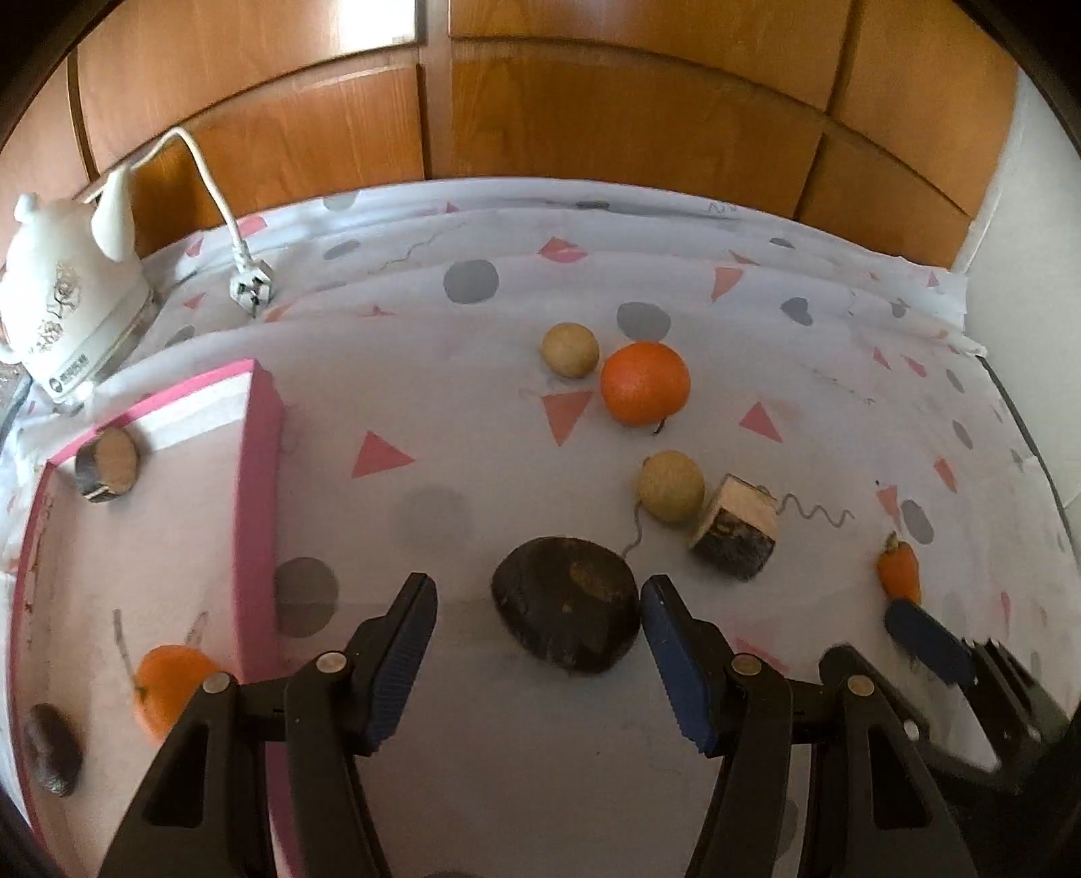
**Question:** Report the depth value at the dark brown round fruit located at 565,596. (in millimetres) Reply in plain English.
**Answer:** In this image, the depth of the dark brown round fruit located at 565,596 is roughly 107 mm.

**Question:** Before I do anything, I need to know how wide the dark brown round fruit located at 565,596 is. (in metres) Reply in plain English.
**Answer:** To fit around the dark brown round fruit located at 565,596, the fingers should spread 0.044 m.

